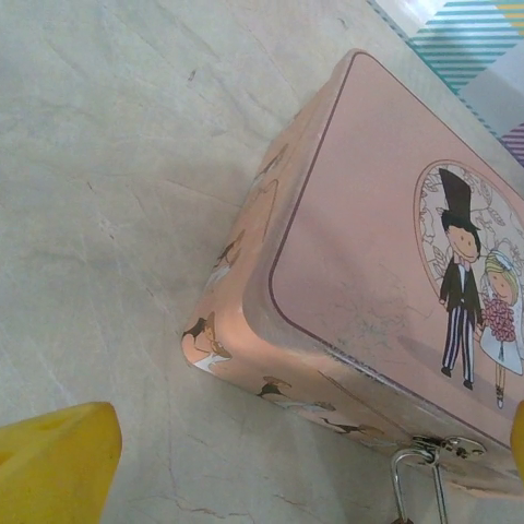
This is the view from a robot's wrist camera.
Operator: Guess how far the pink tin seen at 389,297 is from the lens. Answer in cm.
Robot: Depth: 18 centimetres.
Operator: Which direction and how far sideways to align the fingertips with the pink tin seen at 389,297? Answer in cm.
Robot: 3 centimetres to the right, roughly.
